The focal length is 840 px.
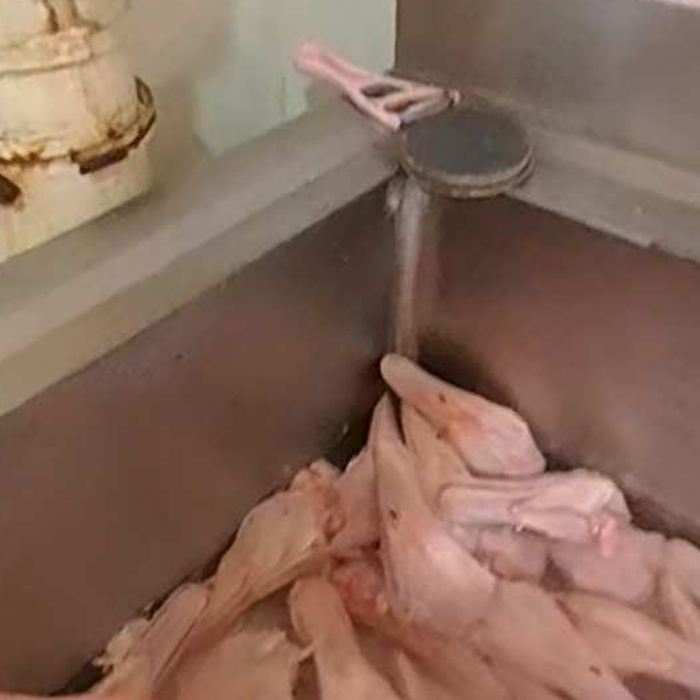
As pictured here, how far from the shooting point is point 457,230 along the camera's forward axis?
583 millimetres

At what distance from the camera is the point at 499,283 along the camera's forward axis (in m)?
0.595

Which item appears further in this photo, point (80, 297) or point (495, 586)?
point (495, 586)

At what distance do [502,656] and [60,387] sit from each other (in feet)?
0.998

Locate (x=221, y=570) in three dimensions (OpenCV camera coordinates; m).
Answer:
(-0.082, 0.141, 0.534)

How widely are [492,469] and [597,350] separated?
11.2 centimetres

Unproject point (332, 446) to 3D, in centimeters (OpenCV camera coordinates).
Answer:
(-1.3, 7.1, 61.5)

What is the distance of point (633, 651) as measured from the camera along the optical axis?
0.491m

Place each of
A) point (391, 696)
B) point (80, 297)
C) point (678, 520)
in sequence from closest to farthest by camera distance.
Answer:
point (80, 297)
point (391, 696)
point (678, 520)

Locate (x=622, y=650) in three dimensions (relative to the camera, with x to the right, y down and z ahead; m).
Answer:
(0.161, 0.178, 0.493)

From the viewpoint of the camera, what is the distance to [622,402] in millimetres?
587

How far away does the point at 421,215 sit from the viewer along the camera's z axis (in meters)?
0.577

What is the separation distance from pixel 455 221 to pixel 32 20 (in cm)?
29.2

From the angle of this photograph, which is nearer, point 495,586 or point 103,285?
point 103,285

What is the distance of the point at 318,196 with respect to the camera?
1.679 feet

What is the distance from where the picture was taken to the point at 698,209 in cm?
49.7

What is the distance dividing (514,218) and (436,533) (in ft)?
0.726

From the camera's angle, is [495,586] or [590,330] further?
[590,330]

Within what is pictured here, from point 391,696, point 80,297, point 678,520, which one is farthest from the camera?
point 678,520

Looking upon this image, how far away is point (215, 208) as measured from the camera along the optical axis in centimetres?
47.8

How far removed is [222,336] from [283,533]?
0.149 m

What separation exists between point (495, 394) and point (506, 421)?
1.13 inches

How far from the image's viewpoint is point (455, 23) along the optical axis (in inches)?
23.66
